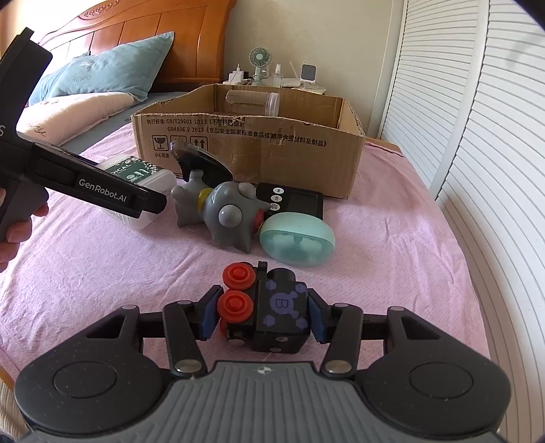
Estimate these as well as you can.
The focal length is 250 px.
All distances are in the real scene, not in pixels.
[INFO] distance from the spot at x=202, y=289 to the spot at x=160, y=345: 50 millimetres
[INFO] point-to-point distance the spot at x=318, y=128–the spot at x=226, y=75: 1215 millimetres
[INFO] more distant: the spot at x=349, y=142 or the spot at x=226, y=75: the spot at x=226, y=75
[INFO] Euclidean distance the spot at x=258, y=33 to the spot at x=62, y=212: 1268 millimetres
[INFO] the spot at x=160, y=345 z distance from camera: 132 millimetres
[INFO] depth order the spot at x=62, y=212 vs the spot at x=258, y=33 - farther: the spot at x=258, y=33
[INFO] the spot at x=318, y=128 vs the spot at x=202, y=289 closest: the spot at x=202, y=289
